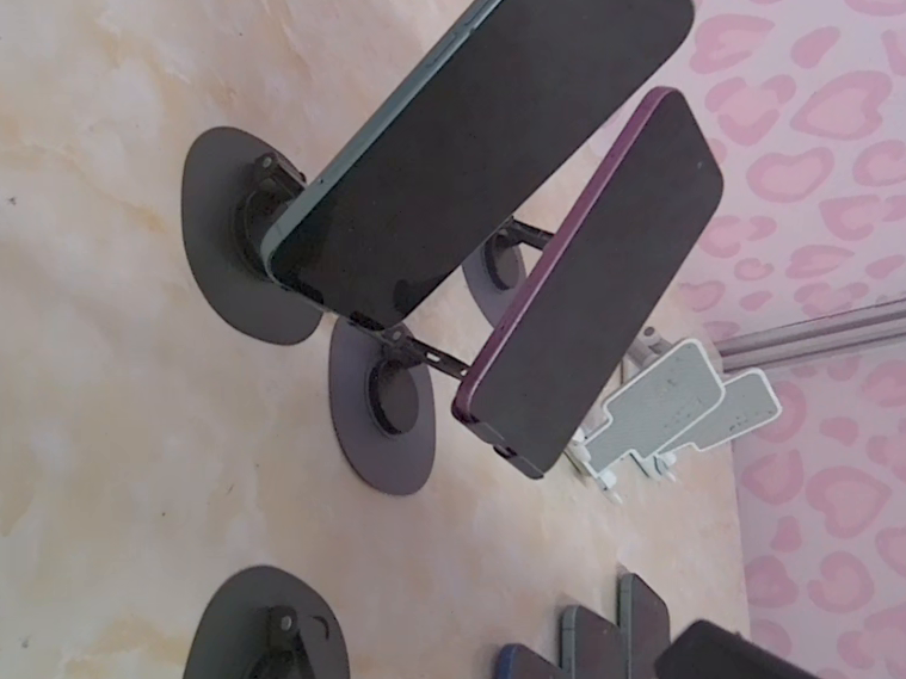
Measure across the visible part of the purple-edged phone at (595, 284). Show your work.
Actual size ≈ 14.6 cm
Endpoints: (492, 444), (698, 127)
Size in the image = √((698 - 492)² + (444 - 127)²) = 378 px
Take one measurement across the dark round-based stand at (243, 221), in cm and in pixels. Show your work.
Actual size ≈ 8.1 cm
Endpoints: (231, 127), (260, 339)
Size in the image = √((260 - 231)² + (339 - 127)²) = 214 px
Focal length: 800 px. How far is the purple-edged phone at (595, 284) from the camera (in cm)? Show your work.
Distance = focal length × actual size / size in the image = 800 × 14.6 / 378 = 30.9 cm
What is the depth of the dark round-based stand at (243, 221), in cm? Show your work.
Distance = focal length × actual size / size in the image = 800 × 8.1 / 214 = 30.3 cm
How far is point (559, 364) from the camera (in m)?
0.324
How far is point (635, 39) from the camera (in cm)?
24.9
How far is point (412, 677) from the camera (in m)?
0.344
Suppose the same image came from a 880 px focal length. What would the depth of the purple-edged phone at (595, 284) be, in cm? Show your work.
Distance = focal length × actual size / size in the image = 880 × 14.6 / 378 = 34.0 cm
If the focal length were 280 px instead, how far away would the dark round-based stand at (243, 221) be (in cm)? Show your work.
Distance = focal length × actual size / size in the image = 280 × 8.1 / 214 = 10.6 cm
